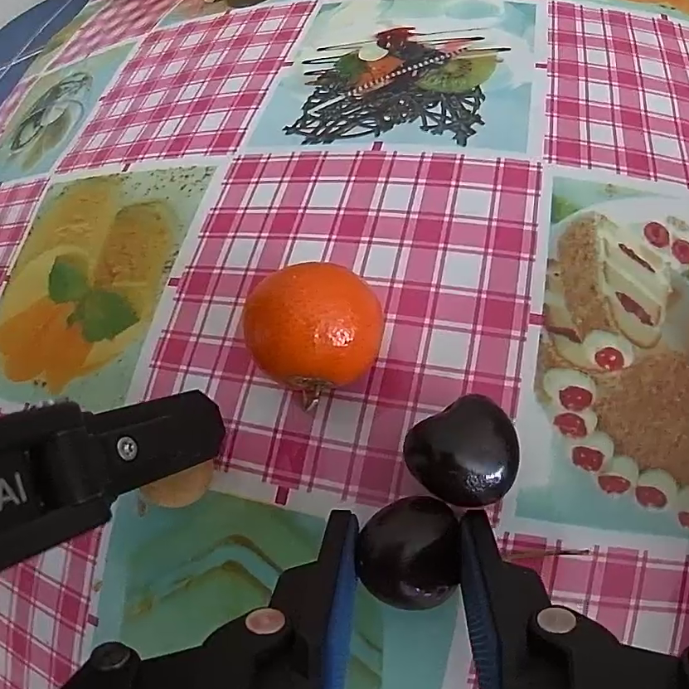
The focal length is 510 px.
width (the tangerine at pixel (314, 321))	34 mm
depth reading for the tangerine at pixel (314, 321)	120 mm
